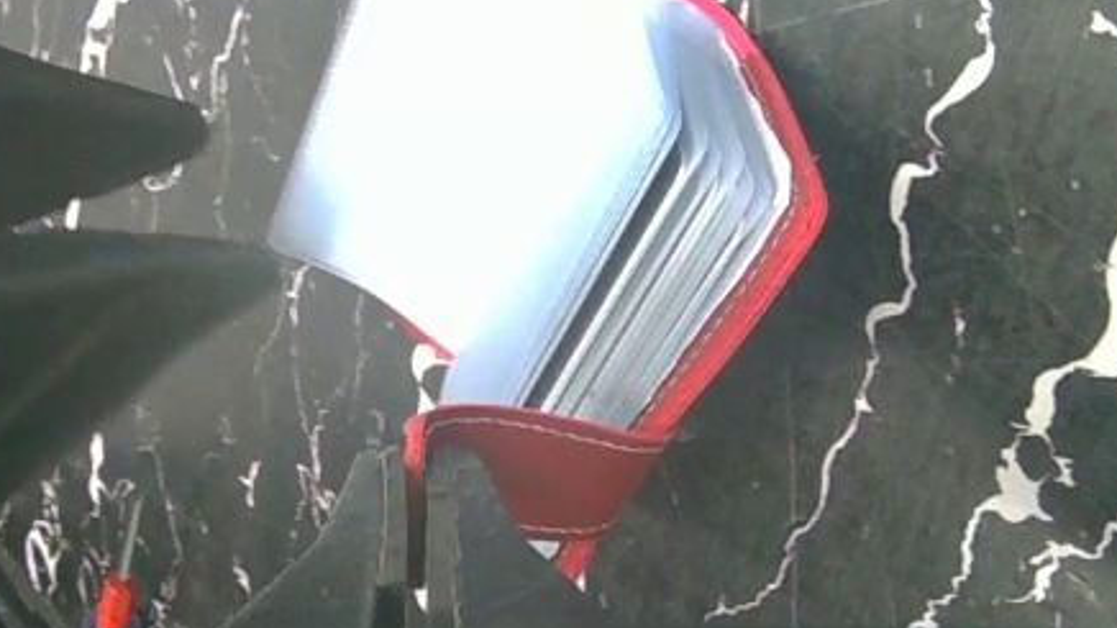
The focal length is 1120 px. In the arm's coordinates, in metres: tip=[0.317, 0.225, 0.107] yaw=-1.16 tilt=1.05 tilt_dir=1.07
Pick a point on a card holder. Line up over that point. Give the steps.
Card holder: pixel (570, 467)
Where the gripper would land: (578, 415)
Error right in the picture ≈ 0.007 m
Error up in the picture ≈ -0.005 m
Picture right, in the arm's axes = (cos(yaw), sin(yaw)) = (cos(-1.16), sin(-1.16)) = (0.399, -0.917)
Picture up, in the arm's axes = (-sin(yaw), cos(yaw)) = (0.917, 0.399)
Move = error right * picture right + error up * picture up = 0.007 * (0.399, -0.917) + (-0.005) * (0.917, 0.399) = (-0.002, -0.008) m
Goal = tip + move = (0.317, 0.225) + (-0.002, -0.008) = (0.315, 0.217) m
Distance to move = sqrt((-0.002)^2 + (-0.008)^2) = 0.008 m
Lined up already (within 0.02 m)? 0.008 < 0.02, so yes
